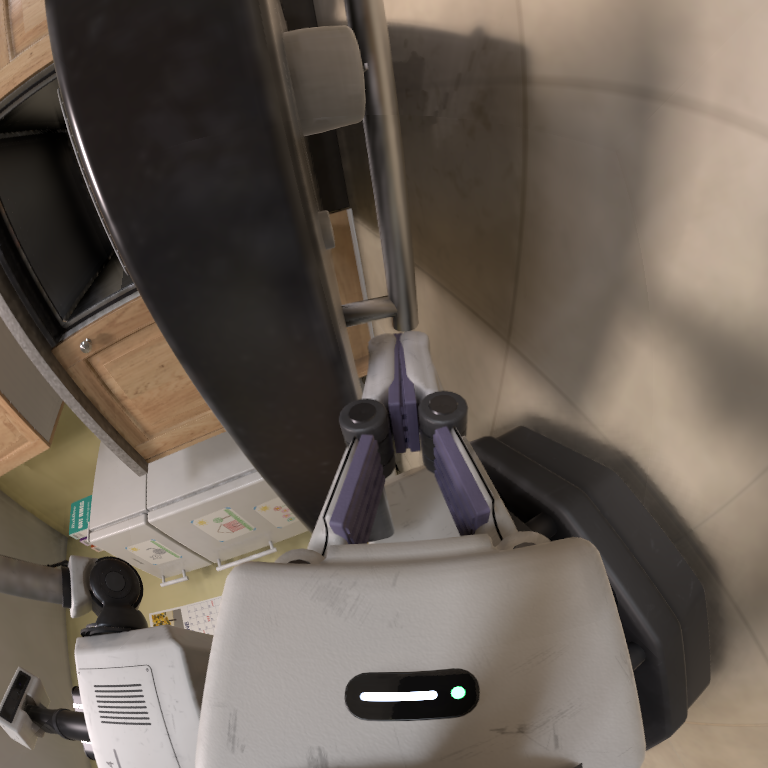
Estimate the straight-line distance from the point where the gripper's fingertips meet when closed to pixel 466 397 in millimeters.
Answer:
485

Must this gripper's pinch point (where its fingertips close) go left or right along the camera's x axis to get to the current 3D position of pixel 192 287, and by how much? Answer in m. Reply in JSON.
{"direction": "left", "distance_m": 0.057}

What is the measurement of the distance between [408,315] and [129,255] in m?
0.209

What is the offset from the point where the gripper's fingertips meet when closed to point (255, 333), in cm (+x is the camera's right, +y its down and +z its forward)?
(-4.4, -1.1, -4.4)

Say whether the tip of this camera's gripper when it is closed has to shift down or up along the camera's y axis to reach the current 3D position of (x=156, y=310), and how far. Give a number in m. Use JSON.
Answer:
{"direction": "up", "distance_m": 0.017}

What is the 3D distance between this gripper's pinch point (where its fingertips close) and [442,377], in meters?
0.548

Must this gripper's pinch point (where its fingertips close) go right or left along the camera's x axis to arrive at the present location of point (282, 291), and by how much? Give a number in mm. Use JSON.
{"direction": "left", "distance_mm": 34}

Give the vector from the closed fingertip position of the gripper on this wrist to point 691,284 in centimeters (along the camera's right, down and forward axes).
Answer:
(20.0, -6.4, 2.2)

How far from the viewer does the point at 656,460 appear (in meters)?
0.235

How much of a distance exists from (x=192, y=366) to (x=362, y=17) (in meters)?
0.196

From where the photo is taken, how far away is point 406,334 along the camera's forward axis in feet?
0.442

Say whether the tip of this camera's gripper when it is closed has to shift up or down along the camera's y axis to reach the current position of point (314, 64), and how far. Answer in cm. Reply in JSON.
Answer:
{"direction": "up", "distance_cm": 8.5}

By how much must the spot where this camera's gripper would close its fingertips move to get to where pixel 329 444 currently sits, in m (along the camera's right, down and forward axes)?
(-0.029, 0.028, -0.001)

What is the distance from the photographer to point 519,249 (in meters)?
0.321

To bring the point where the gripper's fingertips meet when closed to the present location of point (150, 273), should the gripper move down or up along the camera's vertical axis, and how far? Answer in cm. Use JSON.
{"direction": "up", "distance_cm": 2.5}

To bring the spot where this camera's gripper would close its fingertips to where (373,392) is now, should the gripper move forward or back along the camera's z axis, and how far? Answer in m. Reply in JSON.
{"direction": "back", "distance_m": 0.025}

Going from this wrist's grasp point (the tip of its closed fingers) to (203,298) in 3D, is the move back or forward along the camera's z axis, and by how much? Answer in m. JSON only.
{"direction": "back", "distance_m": 0.055}

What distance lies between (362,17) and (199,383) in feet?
0.660

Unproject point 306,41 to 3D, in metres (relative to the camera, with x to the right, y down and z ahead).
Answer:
(-0.022, -0.097, 0.060)

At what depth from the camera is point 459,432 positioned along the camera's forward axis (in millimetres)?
99
